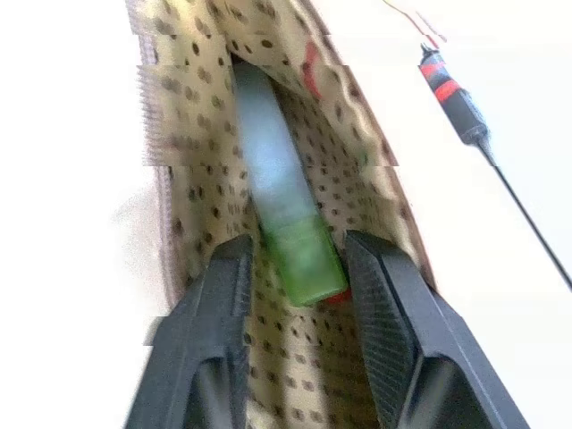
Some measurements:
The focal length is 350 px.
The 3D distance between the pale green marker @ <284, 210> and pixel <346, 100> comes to 5.7 cm.
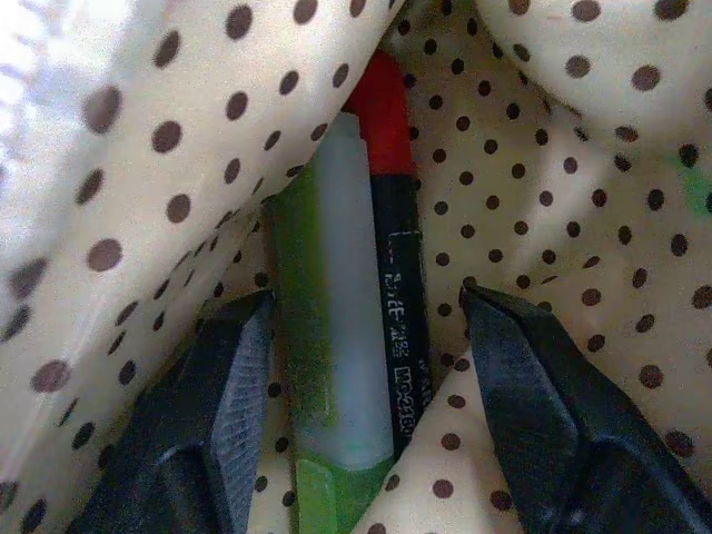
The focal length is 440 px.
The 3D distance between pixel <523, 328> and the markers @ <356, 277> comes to 4.0 cm.
